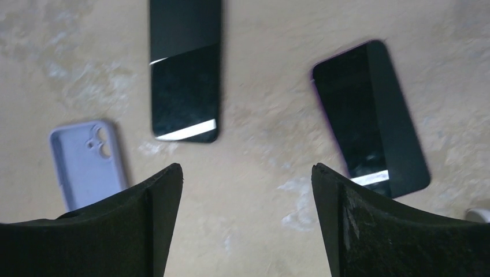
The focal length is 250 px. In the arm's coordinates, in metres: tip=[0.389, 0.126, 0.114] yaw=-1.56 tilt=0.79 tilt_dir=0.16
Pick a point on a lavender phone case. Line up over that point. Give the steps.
Lavender phone case: pixel (89, 170)
Going straight down, the gripper lands at: (263, 145)
Offset right in the image: about -0.193 m
Offset up in the image: about -0.030 m
Image right, in the arm's axes = (cos(yaw), sin(yaw)) = (cos(-1.56), sin(-1.56)) = (0.011, -1.000)
Image up, in the arm's axes = (-sin(yaw), cos(yaw)) = (1.000, 0.011)
Move = offset right * image right + offset up * image up = -0.193 * (0.011, -1.000) + (-0.030) * (1.000, 0.011) = (-0.032, 0.193) m
Target = tip + move = (0.389, 0.126) + (-0.032, 0.193) = (0.357, 0.319) m
Length of the move = sqrt((-0.032)^2 + 0.193^2) = 0.196 m
Already lined up (within 0.02 m)? 0.196 >= 0.02, so no
